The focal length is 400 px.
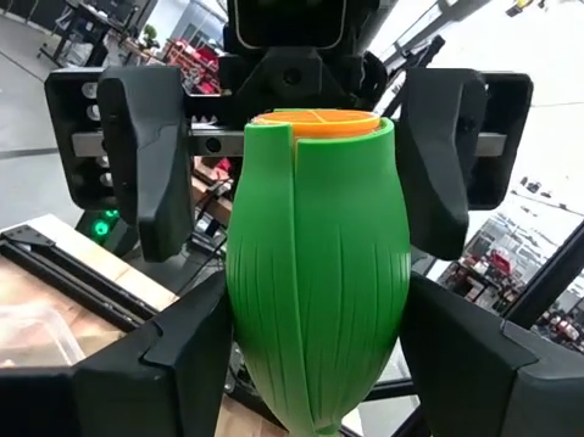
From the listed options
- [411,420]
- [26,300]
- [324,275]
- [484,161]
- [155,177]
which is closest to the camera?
[324,275]

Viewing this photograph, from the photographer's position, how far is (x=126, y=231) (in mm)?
1945

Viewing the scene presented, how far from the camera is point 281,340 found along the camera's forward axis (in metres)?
0.08

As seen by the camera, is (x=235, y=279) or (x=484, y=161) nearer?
(x=235, y=279)

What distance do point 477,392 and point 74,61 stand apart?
5913 mm

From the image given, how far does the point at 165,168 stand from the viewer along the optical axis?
0.11 meters

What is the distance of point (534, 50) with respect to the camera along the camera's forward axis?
375.4cm

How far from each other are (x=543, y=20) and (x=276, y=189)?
4499mm

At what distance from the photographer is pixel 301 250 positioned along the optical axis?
0.08m

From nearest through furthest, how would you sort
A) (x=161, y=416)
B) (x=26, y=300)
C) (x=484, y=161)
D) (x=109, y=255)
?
(x=161, y=416) → (x=484, y=161) → (x=26, y=300) → (x=109, y=255)

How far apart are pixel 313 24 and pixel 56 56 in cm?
582.6

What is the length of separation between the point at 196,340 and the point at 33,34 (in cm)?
663.1

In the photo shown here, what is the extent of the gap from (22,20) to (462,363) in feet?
21.07

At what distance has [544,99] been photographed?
4235mm

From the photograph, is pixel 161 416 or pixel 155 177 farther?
pixel 155 177

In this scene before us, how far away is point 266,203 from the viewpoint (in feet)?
0.25

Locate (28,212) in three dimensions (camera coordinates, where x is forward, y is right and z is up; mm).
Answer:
(2280, -1553, 35)

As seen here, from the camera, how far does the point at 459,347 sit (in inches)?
2.95

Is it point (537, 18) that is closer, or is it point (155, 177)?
point (155, 177)

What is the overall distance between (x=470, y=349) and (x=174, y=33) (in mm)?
5381

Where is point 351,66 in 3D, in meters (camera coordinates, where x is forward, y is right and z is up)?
(0.170, 0.025, 0.065)

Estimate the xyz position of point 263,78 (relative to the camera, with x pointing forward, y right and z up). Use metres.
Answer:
(0.164, -0.012, 0.058)

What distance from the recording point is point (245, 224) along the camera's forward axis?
0.269 feet
